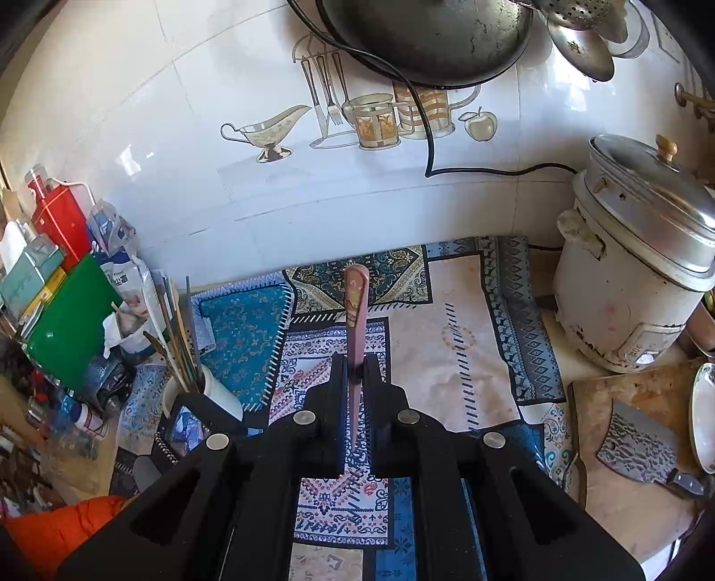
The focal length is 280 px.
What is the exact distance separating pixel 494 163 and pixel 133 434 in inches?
30.31

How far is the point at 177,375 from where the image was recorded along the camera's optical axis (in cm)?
32.1

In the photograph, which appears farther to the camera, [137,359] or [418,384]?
[137,359]

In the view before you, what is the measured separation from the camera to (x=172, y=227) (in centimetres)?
43.8

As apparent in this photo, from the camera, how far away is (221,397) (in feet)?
1.067

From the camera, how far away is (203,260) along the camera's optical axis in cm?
49.3

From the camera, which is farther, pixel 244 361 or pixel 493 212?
pixel 244 361

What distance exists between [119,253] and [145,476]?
14.26 inches

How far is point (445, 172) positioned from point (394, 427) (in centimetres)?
33.5

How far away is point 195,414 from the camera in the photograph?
19.8 centimetres

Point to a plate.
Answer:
[703, 420]

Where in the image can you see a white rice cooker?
(626,277)

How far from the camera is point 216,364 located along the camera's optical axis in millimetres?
444

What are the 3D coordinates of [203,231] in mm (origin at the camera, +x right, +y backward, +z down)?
(-267, -444, -116)

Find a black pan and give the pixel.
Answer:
(428, 40)

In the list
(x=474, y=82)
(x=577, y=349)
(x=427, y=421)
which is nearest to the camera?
(x=427, y=421)

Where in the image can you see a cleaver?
(639, 447)

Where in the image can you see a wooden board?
(595, 406)

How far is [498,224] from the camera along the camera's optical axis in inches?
15.18

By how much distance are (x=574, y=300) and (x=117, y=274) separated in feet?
2.405

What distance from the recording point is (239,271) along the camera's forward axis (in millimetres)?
510

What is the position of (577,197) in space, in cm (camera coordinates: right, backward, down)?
(28.8, -24.3, -12.4)
